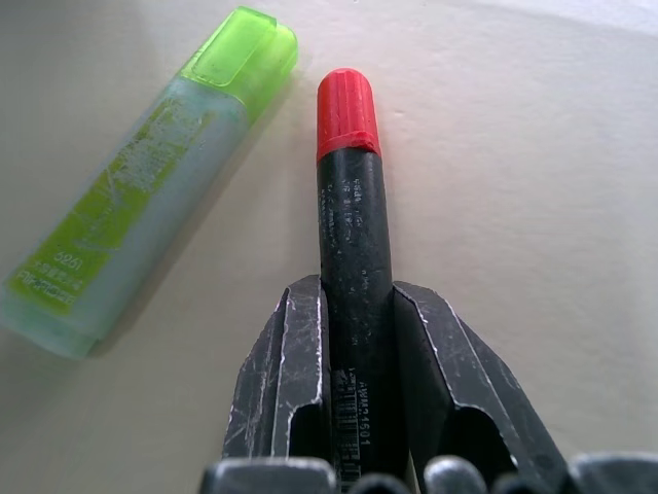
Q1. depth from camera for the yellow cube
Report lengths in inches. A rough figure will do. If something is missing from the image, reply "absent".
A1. absent

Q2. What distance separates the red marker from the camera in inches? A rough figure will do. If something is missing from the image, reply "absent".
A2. 4 inches

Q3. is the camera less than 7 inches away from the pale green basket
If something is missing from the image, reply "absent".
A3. absent

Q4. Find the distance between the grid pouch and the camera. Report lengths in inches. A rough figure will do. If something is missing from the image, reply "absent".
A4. absent

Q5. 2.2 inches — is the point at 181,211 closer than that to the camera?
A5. No

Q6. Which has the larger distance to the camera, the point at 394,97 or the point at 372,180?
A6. The point at 394,97

